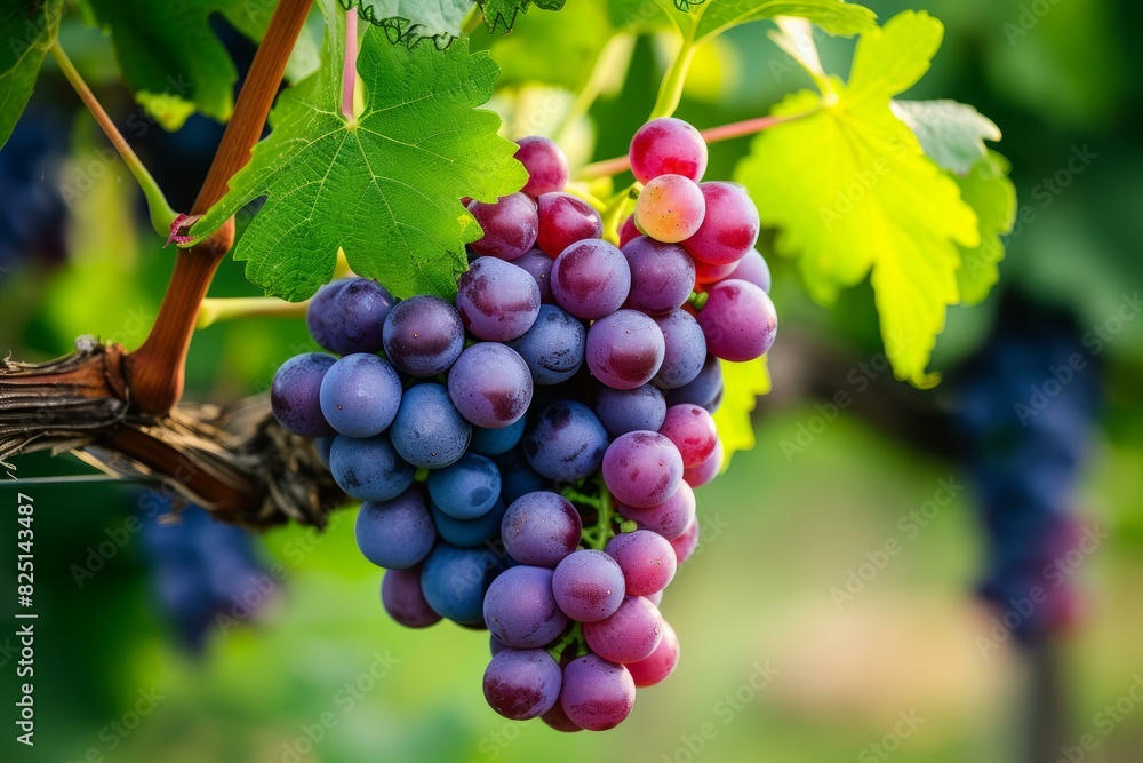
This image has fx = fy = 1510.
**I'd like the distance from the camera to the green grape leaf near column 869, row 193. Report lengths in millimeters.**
Approximately 397 mm.

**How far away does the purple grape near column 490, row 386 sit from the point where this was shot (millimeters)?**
I'd say 302 mm.

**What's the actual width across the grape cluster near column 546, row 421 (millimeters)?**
125 mm or so.

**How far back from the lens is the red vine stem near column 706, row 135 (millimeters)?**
I'd estimate 364 mm.

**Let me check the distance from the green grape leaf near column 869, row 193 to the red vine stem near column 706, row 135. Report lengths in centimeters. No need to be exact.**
I get 6 cm.

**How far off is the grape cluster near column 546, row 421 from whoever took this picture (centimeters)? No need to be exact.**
The camera is 32 cm from the grape cluster near column 546, row 421.

